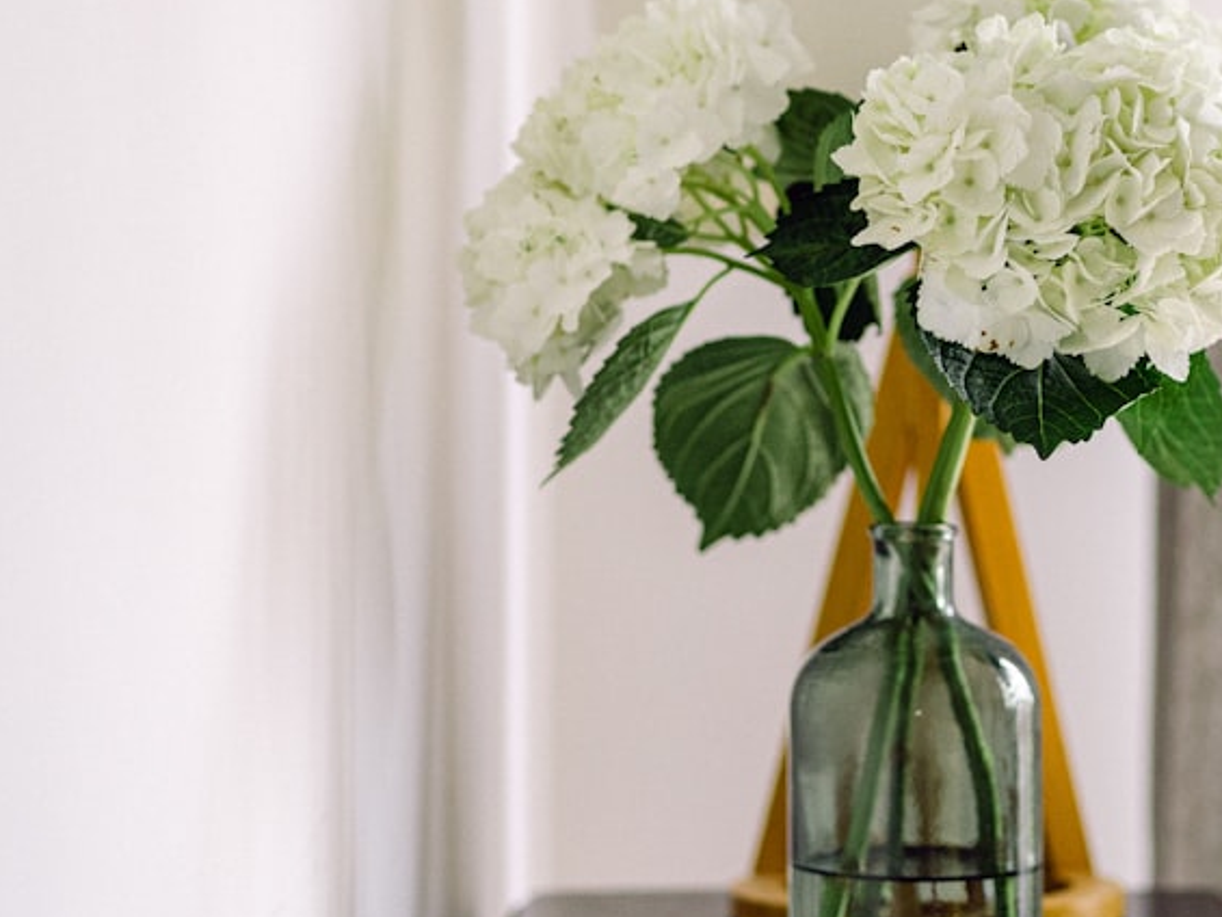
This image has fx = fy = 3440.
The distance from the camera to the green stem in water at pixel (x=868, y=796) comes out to 1.39 m.
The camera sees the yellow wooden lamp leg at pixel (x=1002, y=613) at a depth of 1.68 m.
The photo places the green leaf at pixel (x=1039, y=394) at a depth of 1.31 m.
